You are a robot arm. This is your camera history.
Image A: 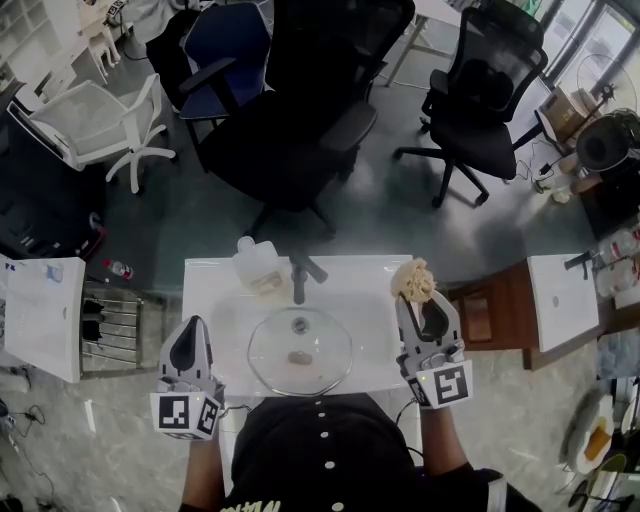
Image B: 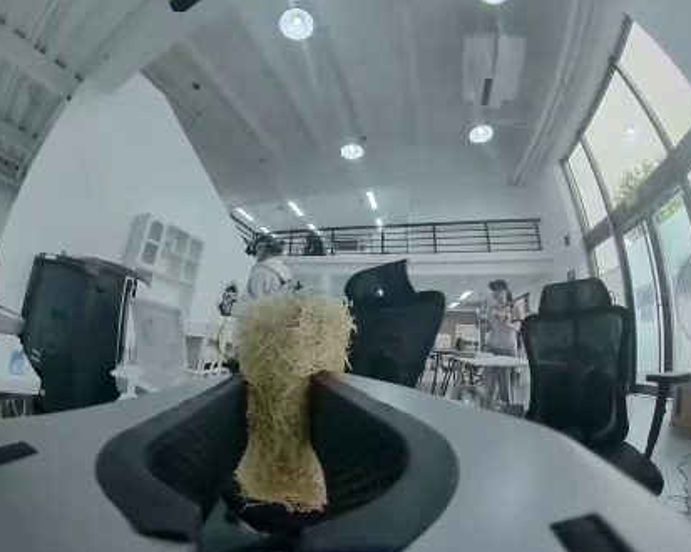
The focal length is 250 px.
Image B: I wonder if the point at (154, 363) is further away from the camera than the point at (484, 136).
No
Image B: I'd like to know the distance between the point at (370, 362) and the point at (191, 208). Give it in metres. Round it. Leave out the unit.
3.3
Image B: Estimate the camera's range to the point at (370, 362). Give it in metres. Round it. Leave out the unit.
0.9
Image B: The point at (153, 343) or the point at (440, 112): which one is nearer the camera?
point at (153, 343)
